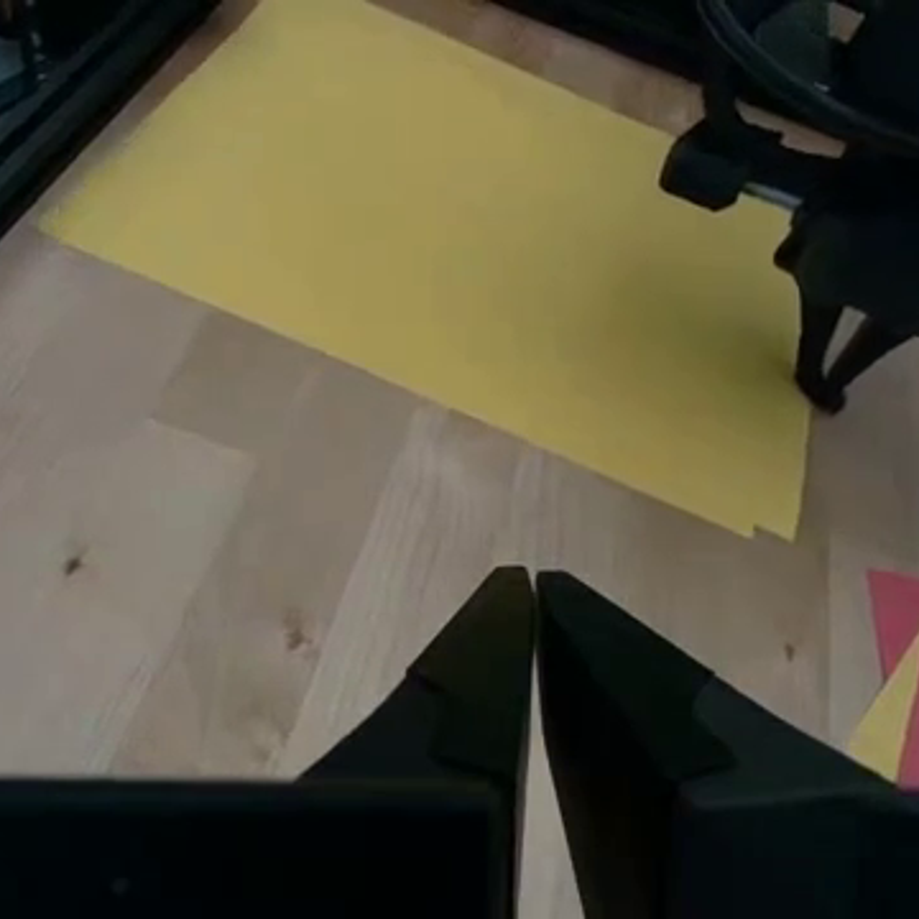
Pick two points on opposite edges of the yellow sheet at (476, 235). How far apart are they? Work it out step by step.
Actual size ~ 30.9 cm
Endpoints: (167, 102), (786, 369)
Size in pixels = sqrt((786 - 167)**2 + (369 - 102)**2) = 674 px
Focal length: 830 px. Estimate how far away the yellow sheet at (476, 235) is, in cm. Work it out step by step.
Depth = focal length * actual size / size in pixels = 830 * 30.9 / 674 = 38.1 cm
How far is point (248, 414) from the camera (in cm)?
29.7
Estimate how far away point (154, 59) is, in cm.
38.2
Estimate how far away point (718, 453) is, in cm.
34.0
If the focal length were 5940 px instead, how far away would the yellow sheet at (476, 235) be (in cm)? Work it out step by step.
Depth = focal length * actual size / size in pixels = 5940 * 30.9 / 674 = 272.3 cm
